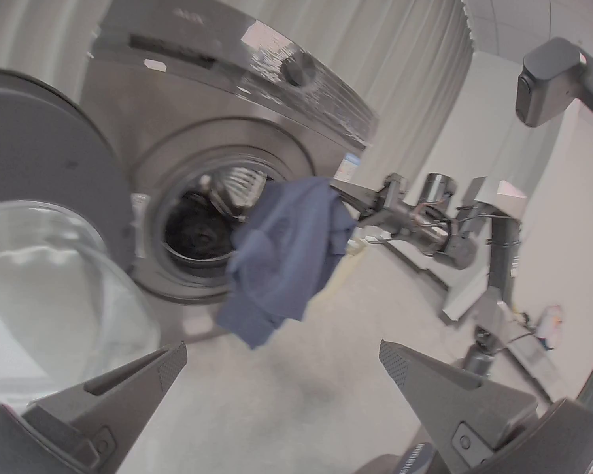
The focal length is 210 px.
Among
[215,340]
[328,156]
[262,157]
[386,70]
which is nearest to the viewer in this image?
[262,157]

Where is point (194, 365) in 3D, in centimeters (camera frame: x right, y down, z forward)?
(-32.1, 41.2, 53.8)

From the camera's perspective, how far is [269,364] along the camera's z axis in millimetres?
667

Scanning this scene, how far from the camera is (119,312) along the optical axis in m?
0.169

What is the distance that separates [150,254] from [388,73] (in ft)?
5.142

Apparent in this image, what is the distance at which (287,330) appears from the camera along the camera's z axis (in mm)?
842

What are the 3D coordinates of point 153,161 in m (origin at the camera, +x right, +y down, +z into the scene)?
(-0.209, -0.114, 0.253)

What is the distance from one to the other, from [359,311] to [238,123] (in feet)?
3.951

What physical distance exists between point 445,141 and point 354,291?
2094 mm

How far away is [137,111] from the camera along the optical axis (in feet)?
0.641

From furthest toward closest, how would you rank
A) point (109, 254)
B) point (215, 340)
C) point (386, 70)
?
point (386, 70), point (215, 340), point (109, 254)

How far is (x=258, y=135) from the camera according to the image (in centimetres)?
33.1

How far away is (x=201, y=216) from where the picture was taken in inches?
23.16

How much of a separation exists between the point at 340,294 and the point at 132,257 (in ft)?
3.896

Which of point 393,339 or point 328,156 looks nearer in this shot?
point 328,156

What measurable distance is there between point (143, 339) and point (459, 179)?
9.236 ft

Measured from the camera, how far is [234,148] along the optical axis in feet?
1.064

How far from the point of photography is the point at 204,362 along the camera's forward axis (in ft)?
1.849

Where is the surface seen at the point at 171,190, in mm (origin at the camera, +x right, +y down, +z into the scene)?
(-201, -77, 293)

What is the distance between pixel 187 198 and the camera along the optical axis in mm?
609

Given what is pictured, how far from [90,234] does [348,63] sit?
1276 mm

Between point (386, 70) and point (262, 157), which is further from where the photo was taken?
point (386, 70)

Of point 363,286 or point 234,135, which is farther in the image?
point 363,286
